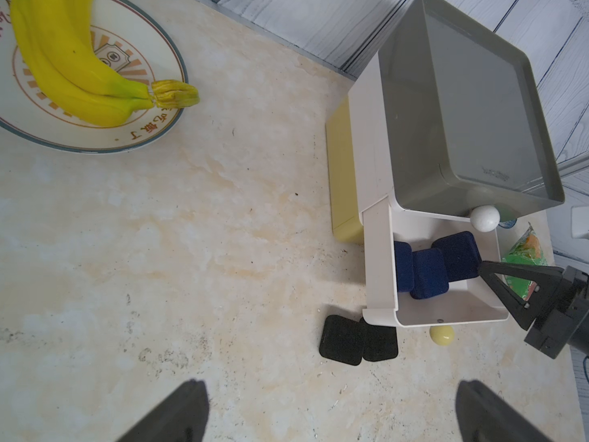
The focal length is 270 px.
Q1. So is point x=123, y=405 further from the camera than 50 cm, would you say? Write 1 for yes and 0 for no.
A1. 0

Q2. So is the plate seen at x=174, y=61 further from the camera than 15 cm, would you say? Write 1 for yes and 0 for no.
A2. 1

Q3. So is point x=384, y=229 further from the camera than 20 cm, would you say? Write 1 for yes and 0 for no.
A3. 1

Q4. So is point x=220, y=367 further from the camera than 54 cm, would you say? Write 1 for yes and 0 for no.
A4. 0

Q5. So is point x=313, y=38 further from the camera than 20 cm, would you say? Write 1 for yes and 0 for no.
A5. 1

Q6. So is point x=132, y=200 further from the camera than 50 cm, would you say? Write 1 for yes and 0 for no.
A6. 0

